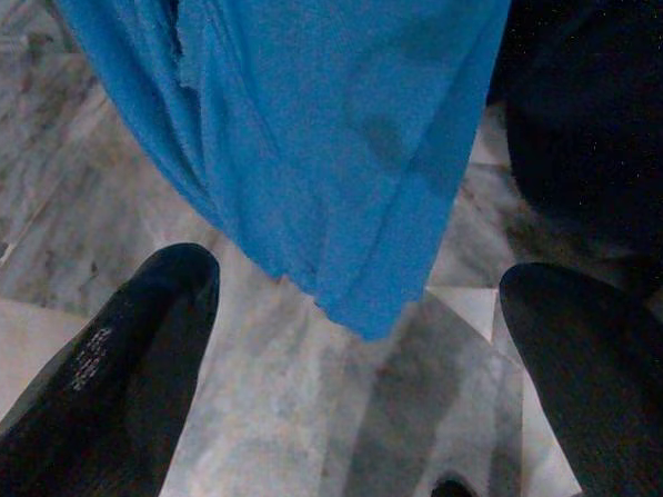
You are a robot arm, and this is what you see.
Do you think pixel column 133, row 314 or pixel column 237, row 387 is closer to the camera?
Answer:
pixel column 133, row 314
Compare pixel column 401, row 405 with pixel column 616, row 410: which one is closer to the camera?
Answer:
pixel column 616, row 410
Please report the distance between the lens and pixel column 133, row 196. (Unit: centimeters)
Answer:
84.4
